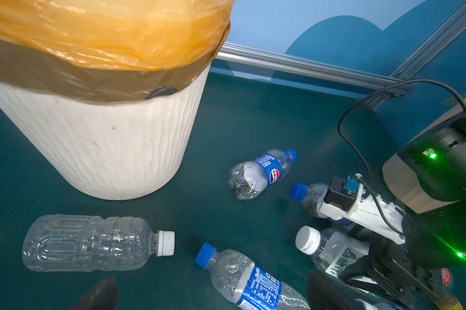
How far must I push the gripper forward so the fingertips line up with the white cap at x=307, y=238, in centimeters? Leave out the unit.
16.0
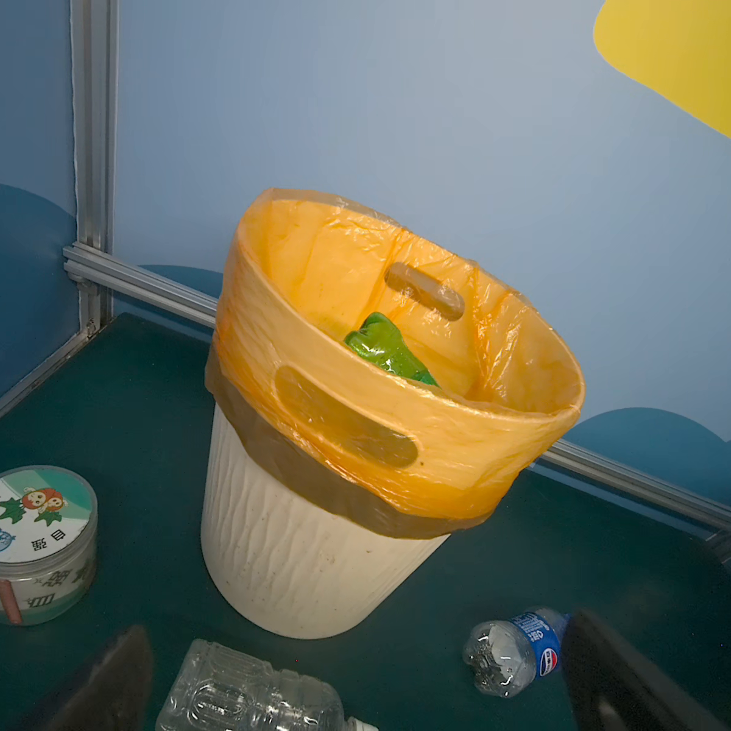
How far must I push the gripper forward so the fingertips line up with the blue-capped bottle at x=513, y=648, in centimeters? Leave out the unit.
18.5
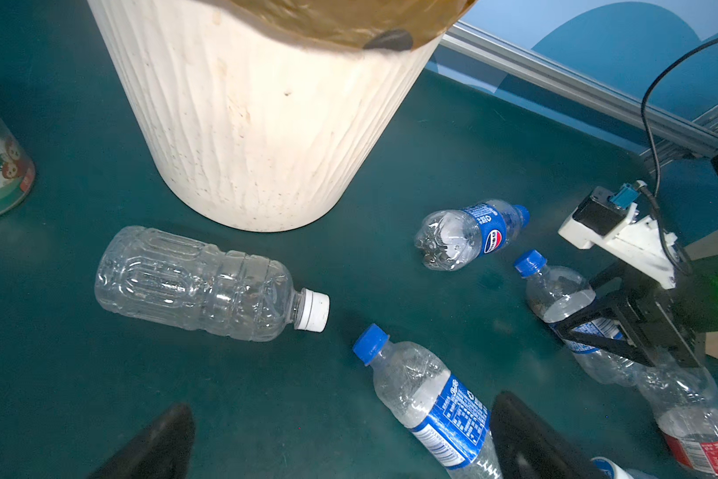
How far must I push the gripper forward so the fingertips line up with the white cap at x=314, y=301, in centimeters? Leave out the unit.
12.4
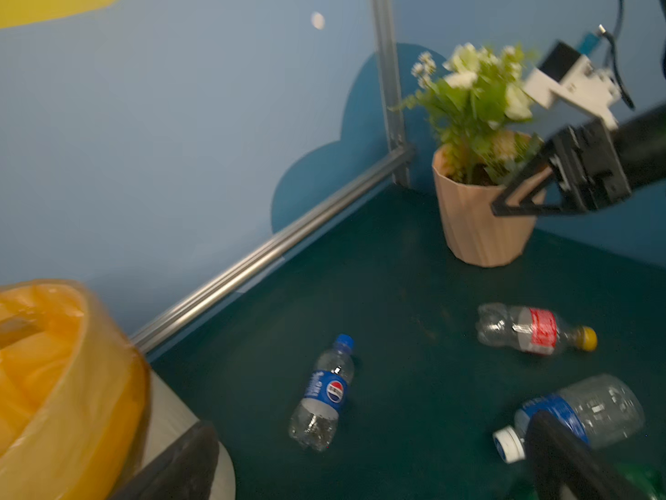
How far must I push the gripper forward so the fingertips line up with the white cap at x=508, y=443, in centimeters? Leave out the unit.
16.6
